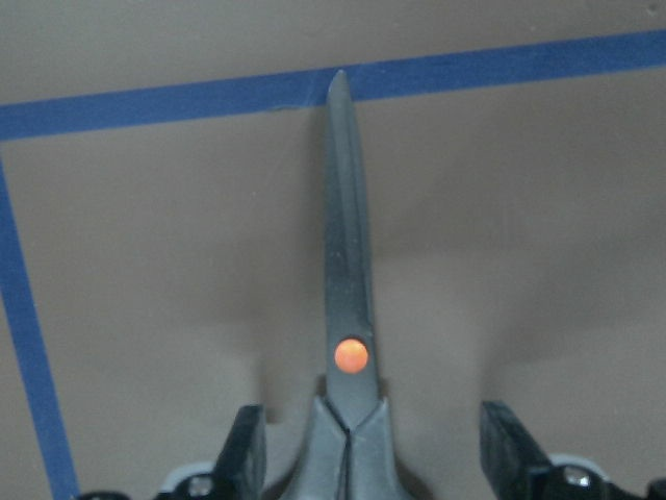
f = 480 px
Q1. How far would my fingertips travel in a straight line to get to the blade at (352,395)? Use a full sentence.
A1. The gap between the jaw tips and the blade is about 0.022 m.

